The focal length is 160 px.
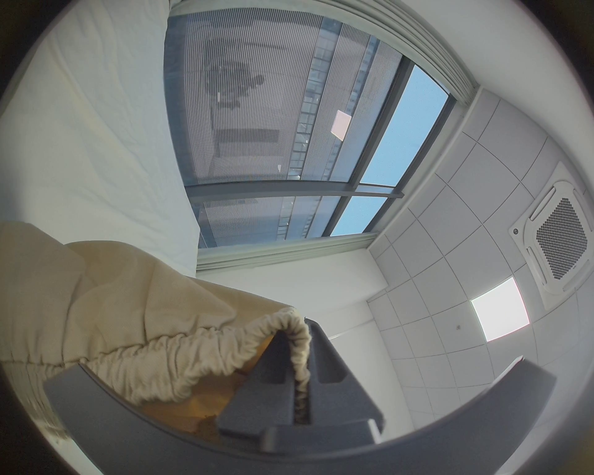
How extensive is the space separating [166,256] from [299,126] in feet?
4.04

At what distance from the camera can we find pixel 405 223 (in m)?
2.04

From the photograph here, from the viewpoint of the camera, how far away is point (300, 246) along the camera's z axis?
6.584 ft

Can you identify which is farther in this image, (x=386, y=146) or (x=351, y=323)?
(x=351, y=323)

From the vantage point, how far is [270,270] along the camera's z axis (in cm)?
215.6

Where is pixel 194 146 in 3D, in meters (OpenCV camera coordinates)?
(-0.754, -0.673, 0.955)

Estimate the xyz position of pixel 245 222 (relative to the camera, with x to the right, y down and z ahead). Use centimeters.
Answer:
(-53.1, -16.6, 162.2)

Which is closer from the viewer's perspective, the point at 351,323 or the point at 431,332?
the point at 431,332

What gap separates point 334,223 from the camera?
80.32 inches

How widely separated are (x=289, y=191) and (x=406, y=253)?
6.261 ft

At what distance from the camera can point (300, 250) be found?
2097 millimetres

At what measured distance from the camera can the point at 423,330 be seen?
1.80 meters

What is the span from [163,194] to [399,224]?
104.16 inches

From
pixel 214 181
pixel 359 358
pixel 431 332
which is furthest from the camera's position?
pixel 359 358

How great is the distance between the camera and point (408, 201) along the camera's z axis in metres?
1.88

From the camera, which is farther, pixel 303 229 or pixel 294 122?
pixel 303 229

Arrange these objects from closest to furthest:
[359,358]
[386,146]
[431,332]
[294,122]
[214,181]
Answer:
1. [294,122]
2. [214,181]
3. [386,146]
4. [431,332]
5. [359,358]

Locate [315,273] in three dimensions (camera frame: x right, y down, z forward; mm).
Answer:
(273, 512, 2314)

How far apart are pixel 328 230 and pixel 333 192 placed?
69.7 centimetres

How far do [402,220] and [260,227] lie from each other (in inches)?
77.14

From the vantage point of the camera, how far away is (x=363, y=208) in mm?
2090

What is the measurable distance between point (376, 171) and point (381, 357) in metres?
3.14

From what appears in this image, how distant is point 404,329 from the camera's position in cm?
212.5
